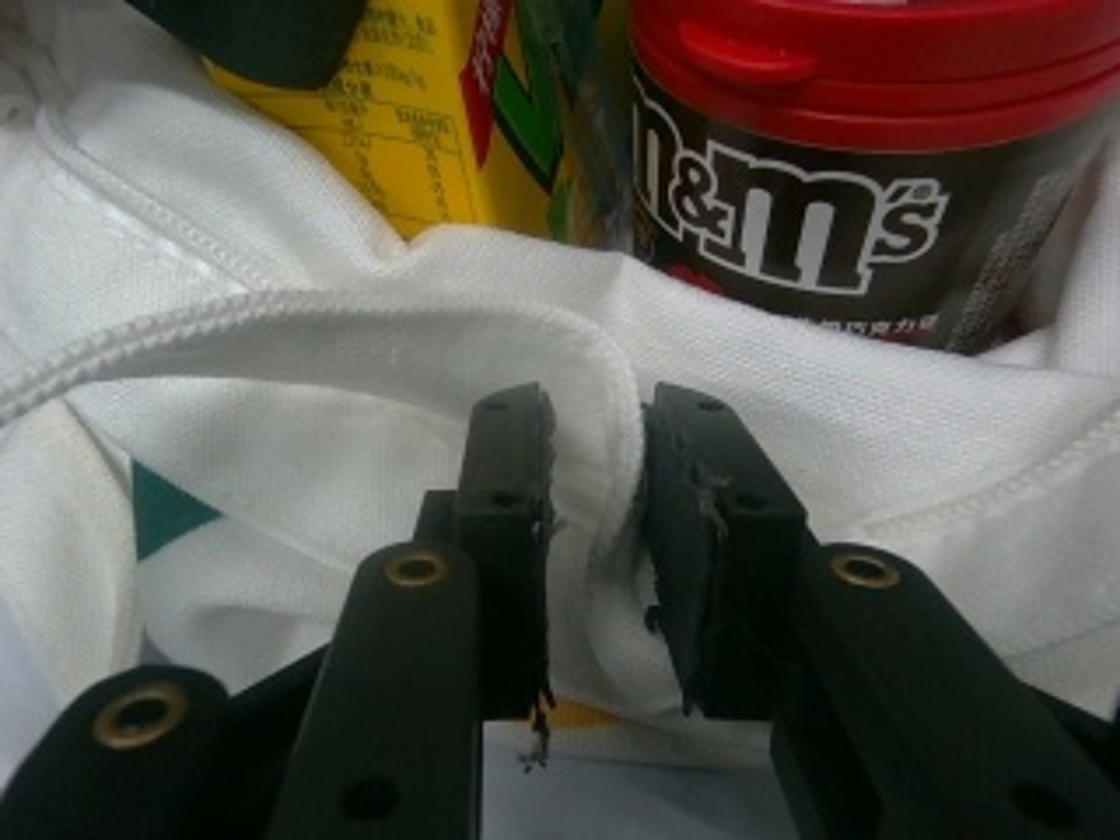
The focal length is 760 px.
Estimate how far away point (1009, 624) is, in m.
0.085
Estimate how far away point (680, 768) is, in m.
0.093
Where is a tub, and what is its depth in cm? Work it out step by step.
Position in the image: (834, 194)
Opposite edges: (635, 176), (1072, 176)
Apparent size = 1072 − 635 = 437 px
True size ≈ 5.4 cm
Distance from the camera = focal length × true size ÷ apparent size = 760 × 5.4 ÷ 437 = 9.4 cm
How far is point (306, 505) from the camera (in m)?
0.091
